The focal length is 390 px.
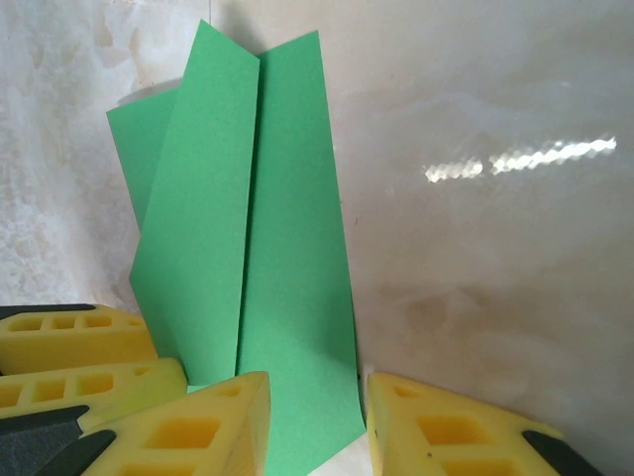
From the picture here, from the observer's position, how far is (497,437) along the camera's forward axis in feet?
0.201

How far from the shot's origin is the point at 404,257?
77 millimetres

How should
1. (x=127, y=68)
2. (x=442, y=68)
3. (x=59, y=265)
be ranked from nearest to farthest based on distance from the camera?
(x=442, y=68) < (x=127, y=68) < (x=59, y=265)

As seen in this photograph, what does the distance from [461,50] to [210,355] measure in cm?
11.3

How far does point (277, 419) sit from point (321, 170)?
0.081 m

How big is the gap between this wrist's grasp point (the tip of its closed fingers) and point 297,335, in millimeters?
16

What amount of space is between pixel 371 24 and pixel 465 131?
0.084 feet

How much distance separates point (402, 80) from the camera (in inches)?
2.67

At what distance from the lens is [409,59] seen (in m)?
0.066

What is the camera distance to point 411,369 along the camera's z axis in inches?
3.28

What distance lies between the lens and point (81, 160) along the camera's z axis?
0.174 m

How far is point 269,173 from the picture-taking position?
0.312 ft

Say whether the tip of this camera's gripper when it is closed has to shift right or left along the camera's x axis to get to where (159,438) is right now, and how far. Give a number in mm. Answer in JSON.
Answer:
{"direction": "left", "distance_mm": 28}

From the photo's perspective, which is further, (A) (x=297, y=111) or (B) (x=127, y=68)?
(B) (x=127, y=68)

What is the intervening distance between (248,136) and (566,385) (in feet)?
0.266

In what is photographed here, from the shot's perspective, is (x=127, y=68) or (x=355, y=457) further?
(x=127, y=68)

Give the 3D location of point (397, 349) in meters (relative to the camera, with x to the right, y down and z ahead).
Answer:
(0.017, 0.023, 0.084)

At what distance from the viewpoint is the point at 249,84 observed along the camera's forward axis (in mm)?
88

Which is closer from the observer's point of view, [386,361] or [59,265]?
[386,361]

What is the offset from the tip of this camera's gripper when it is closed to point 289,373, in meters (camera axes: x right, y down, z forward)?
(-0.008, 0.002, 0.018)

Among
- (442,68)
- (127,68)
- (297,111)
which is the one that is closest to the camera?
(442,68)

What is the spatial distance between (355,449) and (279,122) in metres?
0.086

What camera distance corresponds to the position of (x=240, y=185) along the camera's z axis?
0.099 meters

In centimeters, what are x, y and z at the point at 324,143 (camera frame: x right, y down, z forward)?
(0.1, -2.1, 8.2)

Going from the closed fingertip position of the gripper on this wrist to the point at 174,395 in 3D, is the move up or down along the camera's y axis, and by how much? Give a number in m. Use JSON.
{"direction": "down", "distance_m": 0.018}

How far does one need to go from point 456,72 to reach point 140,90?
0.104m

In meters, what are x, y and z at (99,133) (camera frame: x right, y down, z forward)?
(-0.087, -0.043, 0.154)
